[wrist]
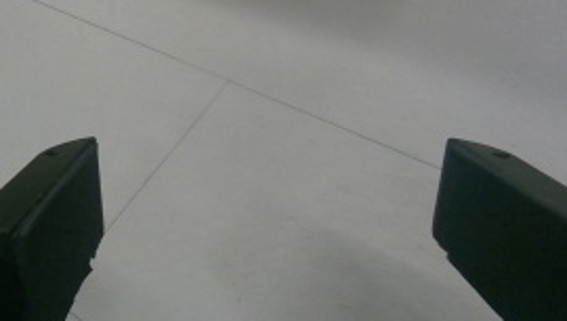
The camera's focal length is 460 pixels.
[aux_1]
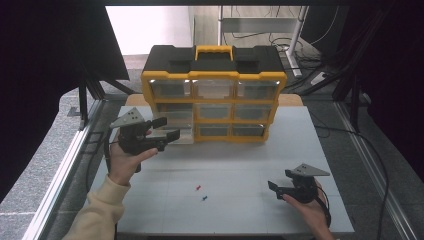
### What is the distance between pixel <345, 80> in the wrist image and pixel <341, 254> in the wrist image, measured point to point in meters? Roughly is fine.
The vector from pixel <345, 80> in the wrist image to pixel <341, 254> in the wrist image has a length of 0.07 meters.

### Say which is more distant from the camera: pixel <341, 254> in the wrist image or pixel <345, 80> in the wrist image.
Of pixel <341, 254> in the wrist image and pixel <345, 80> in the wrist image, the one sitting further away is pixel <345, 80> in the wrist image.

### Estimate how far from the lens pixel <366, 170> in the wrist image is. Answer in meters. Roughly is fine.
From the lens, pixel <366, 170> in the wrist image is about 0.15 meters away.

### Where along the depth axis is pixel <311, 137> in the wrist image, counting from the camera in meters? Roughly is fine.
Relative to the camera, pixel <311, 137> in the wrist image sits at a depth of 0.16 meters.

